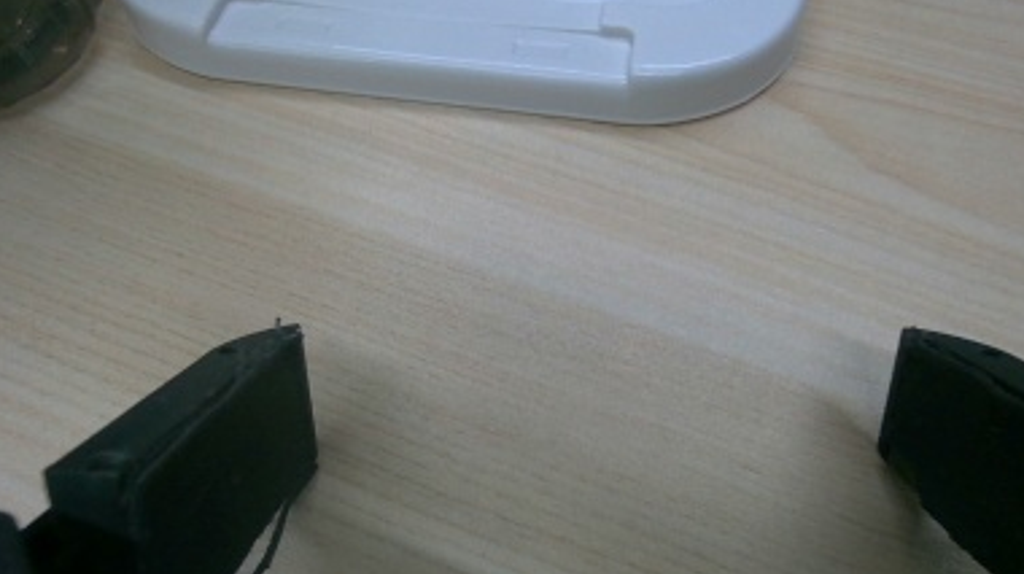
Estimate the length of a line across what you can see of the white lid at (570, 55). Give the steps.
Actual span ~ 14.6 cm
Edge pixels: (160, 55), (793, 55)
Span in pixels = 793 - 160 = 633 px
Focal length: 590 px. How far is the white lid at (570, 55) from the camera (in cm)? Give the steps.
Depth = focal length * actual span / span in pixels = 590 * 14.6 / 633 = 13.6 cm
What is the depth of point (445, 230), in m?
0.12
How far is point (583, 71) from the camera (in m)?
0.12
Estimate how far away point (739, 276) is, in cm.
11.3
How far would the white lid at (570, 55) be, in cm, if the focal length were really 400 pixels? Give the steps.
Depth = focal length * actual span / span in pixels = 400 * 14.6 / 633 = 9.2 cm
